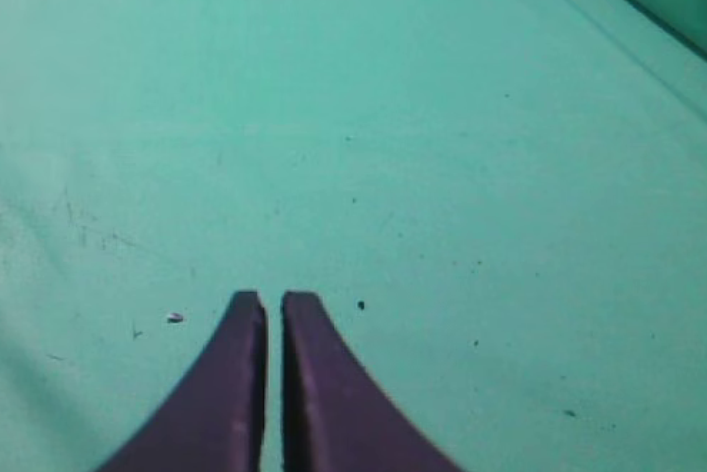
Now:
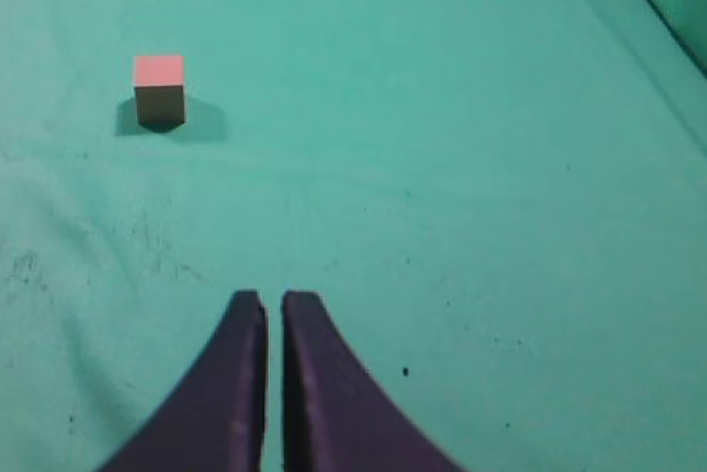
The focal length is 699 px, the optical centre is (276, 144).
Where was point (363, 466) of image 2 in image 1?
on the gripper
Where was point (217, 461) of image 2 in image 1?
on the gripper
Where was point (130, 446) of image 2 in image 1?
on the gripper
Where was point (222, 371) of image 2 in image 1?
on the gripper
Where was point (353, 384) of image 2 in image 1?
on the gripper
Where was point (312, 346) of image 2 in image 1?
on the gripper
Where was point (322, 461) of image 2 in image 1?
on the gripper
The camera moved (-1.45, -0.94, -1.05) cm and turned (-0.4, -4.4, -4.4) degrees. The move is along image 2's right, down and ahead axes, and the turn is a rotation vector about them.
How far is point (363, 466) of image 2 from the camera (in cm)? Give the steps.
Match in image 1: it moves with the camera, so can't triangulate
Depth ≈ 6.8 cm
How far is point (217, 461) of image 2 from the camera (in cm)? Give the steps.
Match in image 1: it moves with the camera, so can't triangulate
Depth ≈ 6.9 cm
